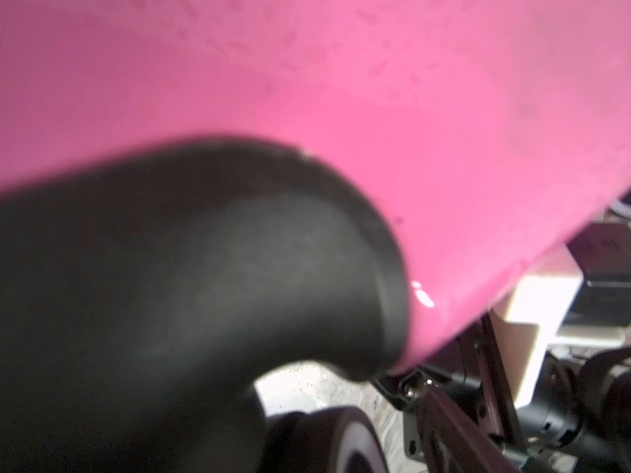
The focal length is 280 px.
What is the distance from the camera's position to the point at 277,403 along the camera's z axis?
0.27 meters

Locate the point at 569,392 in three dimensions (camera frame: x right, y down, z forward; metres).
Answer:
(0.150, 0.086, 0.162)

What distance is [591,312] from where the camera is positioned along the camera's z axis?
9.7cm

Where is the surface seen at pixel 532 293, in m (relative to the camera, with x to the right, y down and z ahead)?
(0.078, 0.019, 0.100)

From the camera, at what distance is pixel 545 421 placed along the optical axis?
157 mm

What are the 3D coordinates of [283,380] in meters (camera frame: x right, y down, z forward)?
(-0.031, 0.131, 0.268)

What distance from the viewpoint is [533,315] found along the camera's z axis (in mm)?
101

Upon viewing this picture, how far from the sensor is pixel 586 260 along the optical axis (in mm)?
97

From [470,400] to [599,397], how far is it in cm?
7.3

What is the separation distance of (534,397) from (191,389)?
190mm

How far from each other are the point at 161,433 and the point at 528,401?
172 mm

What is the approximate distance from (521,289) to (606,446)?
0.13m

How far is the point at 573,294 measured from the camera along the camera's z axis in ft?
0.32

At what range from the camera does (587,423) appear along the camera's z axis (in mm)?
158

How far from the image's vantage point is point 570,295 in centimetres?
9.7

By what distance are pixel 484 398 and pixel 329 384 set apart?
0.573ft

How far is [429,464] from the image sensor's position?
9.3cm
